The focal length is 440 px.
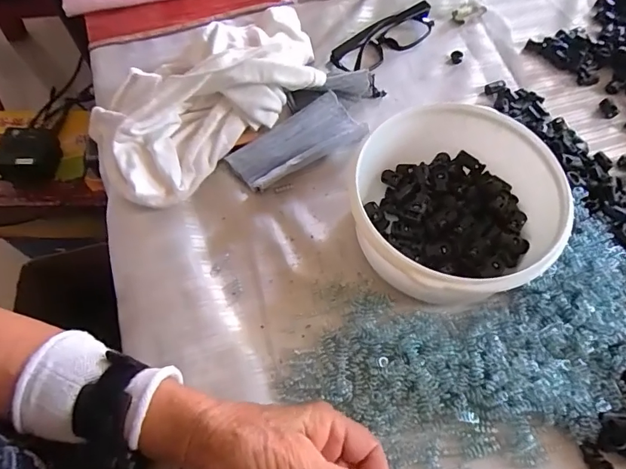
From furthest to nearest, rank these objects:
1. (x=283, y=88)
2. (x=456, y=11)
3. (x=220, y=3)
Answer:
(x=220, y=3), (x=456, y=11), (x=283, y=88)

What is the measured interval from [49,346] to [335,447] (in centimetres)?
19.9

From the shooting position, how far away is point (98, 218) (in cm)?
76.9

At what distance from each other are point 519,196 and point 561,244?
0.092 meters

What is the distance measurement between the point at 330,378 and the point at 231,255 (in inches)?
5.34

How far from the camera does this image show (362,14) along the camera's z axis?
50.8 cm

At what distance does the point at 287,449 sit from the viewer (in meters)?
0.257

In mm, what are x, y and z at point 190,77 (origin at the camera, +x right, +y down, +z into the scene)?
(-112, -144, 406)

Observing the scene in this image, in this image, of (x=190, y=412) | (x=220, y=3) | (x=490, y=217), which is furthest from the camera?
(x=220, y=3)

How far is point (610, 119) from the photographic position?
1.470ft

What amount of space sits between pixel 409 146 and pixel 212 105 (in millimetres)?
190

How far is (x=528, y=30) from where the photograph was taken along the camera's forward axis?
50.6 centimetres

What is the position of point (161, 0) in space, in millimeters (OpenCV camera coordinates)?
(-197, -304, 575)

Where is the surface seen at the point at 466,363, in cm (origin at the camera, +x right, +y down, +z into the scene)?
(11.3, 9.5, 32.7)

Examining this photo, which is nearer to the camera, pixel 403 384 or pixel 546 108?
pixel 403 384

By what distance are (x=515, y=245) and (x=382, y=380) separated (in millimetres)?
152

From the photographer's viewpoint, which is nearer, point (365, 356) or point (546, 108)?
point (365, 356)

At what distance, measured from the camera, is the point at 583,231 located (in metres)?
0.365

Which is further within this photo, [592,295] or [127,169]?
[127,169]

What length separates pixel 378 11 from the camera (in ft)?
1.671

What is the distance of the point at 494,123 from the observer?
0.366m

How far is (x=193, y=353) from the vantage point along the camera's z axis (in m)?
0.340

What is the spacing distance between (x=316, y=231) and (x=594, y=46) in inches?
14.75
